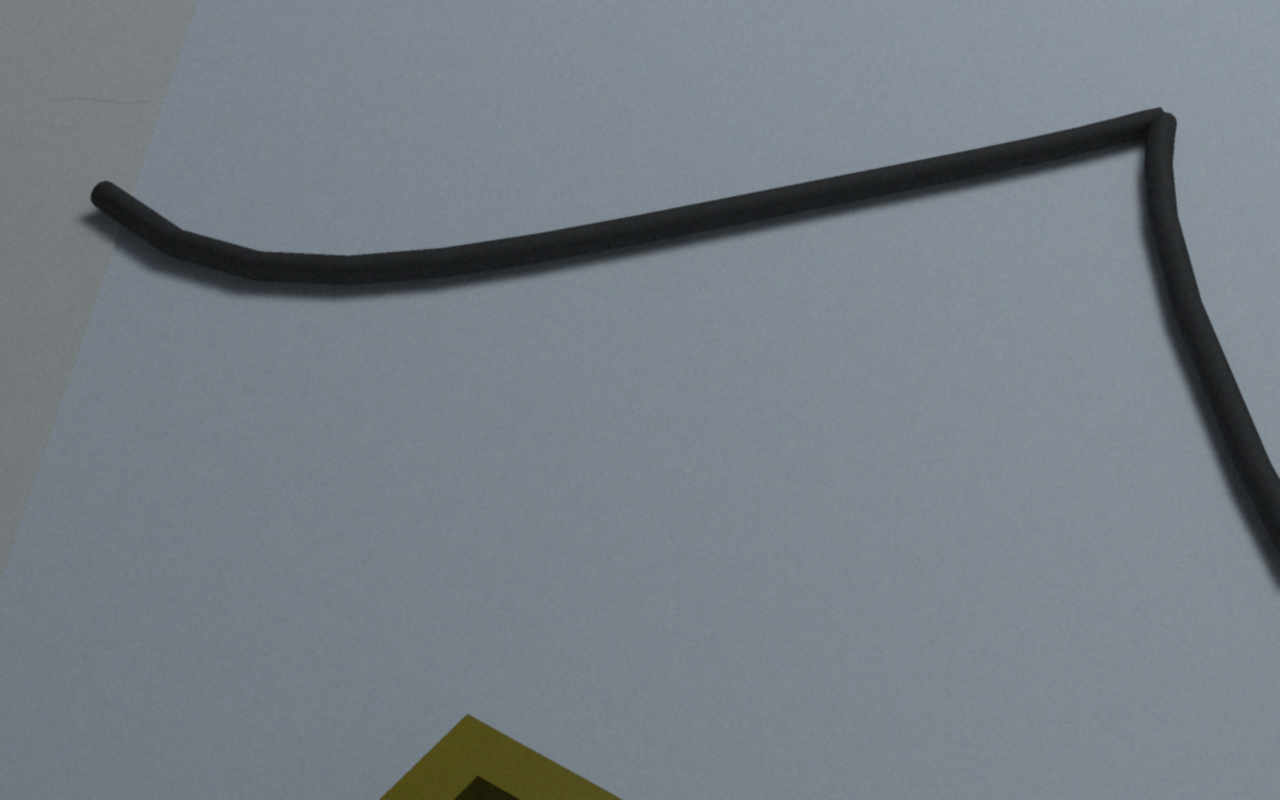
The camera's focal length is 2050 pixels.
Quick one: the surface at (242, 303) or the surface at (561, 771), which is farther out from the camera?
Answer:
the surface at (242, 303)
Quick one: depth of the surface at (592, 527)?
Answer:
~293 millimetres
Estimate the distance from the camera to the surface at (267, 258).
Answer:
~334 millimetres
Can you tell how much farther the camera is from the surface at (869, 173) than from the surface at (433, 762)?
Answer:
~121 millimetres
